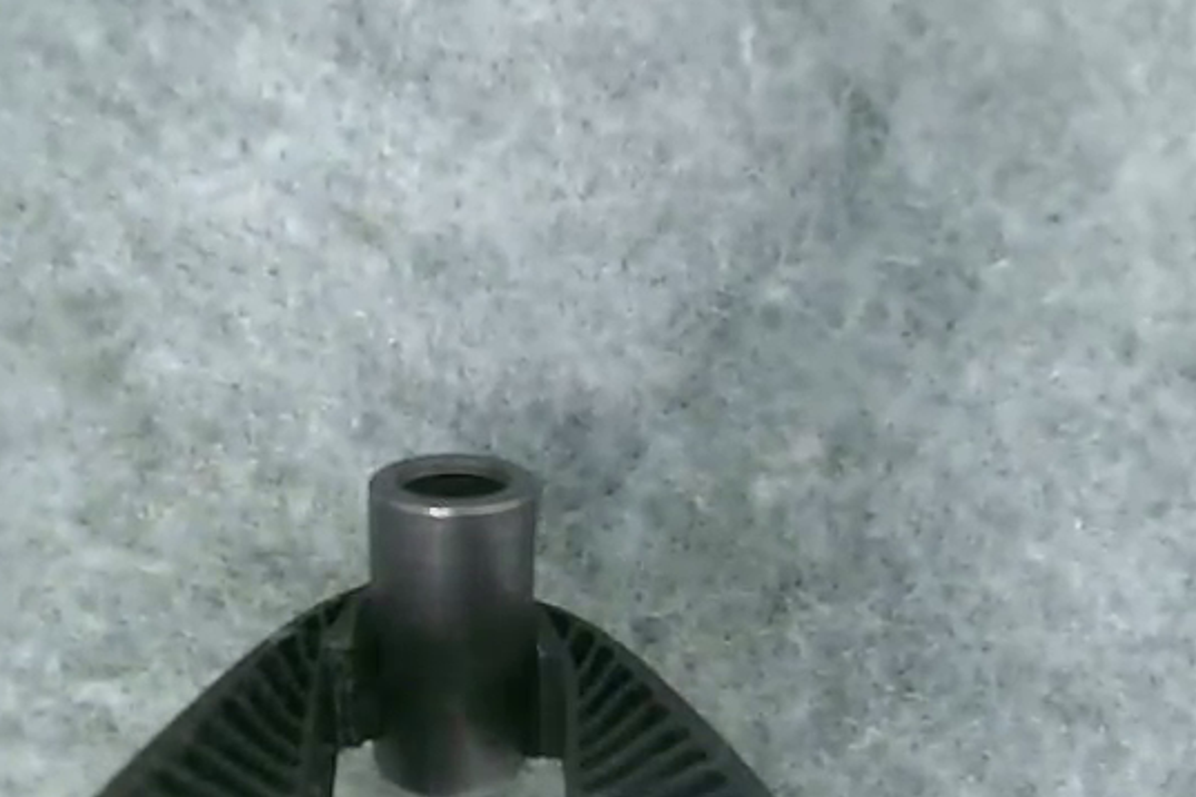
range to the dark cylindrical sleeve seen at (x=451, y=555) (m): 0.108
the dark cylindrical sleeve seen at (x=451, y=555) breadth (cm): 1.9
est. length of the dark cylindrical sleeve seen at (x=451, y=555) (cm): 3.9
